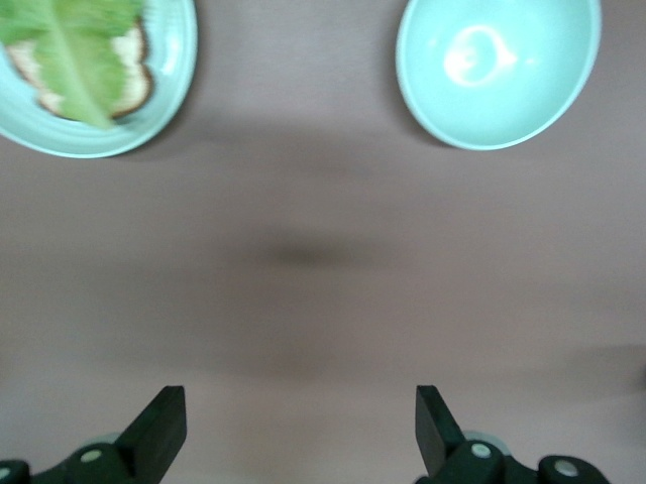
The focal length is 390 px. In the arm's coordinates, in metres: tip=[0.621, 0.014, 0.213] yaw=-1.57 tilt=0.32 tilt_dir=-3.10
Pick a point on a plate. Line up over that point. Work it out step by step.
Plate: at (173, 81)
Spot straight below the gripper: (310, 219)
Error right in the picture ≈ -0.103 m
Error up in the picture ≈ 0.122 m
Picture right, in the arm's axes = (cos(yaw), sin(yaw)) = (cos(-1.57), sin(-1.57)) = (0.001, -1.000)
Picture up, in the arm's axes = (-sin(yaw), cos(yaw)) = (1.000, 0.001)
Move = error right * picture right + error up * picture up = -0.103 * (0.001, -1.000) + 0.122 * (1.000, 0.001) = (0.122, 0.103) m
Goal = tip + move = (0.621, 0.014) + (0.122, 0.103) = (0.743, 0.117) m
Distance to move = sqrt(0.122^2 + 0.103^2) = 0.160 m
Lined up to begin with (within 0.02 m)? 0.160 >= 0.02, so no
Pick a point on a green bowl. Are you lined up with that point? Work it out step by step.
Green bowl: at (497, 69)
Spot straight below the gripper: (310, 219)
Error right in the picture ≈ 0.152 m
Error up in the picture ≈ 0.126 m
Picture right, in the arm's axes = (cos(yaw), sin(yaw)) = (cos(-1.57), sin(-1.57)) = (0.001, -1.000)
Picture up, in the arm's axes = (-sin(yaw), cos(yaw)) = (1.000, 0.001)
Move = error right * picture right + error up * picture up = 0.152 * (0.001, -1.000) + 0.126 * (1.000, 0.001) = (0.126, -0.152) m
Goal = tip + move = (0.621, 0.014) + (0.126, -0.152) = (0.747, -0.138) m
Distance to move = sqrt(0.126^2 + (-0.152)^2) = 0.197 m
Lined up (within 0.02 m)? 0.197 >= 0.02, so no
